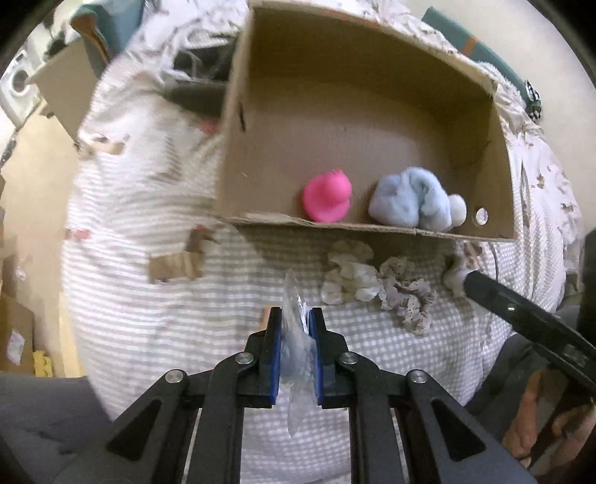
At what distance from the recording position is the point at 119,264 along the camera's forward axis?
6.48 inches

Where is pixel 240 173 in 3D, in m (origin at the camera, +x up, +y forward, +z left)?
(0.076, 0.206, 0.052)

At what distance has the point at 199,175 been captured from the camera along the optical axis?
0.680ft

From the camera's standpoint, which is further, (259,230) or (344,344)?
(259,230)

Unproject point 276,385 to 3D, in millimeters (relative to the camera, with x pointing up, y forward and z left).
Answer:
(-45, 69, 7)

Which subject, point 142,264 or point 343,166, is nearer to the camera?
point 142,264

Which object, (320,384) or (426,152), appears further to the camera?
(426,152)

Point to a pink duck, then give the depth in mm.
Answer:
[328, 197], 191 mm

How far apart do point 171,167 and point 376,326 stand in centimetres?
25.4

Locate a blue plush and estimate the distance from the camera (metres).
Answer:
(410, 201), 0.179 metres

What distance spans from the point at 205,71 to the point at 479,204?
40.2cm

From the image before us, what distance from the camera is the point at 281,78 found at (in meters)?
0.205

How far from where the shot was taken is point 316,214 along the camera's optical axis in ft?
0.664

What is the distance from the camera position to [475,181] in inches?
8.23

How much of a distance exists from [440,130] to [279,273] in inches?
11.62

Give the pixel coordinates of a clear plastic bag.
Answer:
[294,335]

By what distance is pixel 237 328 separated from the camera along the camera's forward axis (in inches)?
6.24

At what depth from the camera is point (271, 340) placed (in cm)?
8.9

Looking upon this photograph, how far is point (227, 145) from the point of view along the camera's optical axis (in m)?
0.114

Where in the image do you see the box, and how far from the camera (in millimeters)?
(373, 112), 225 millimeters

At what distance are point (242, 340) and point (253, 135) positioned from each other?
188 millimetres
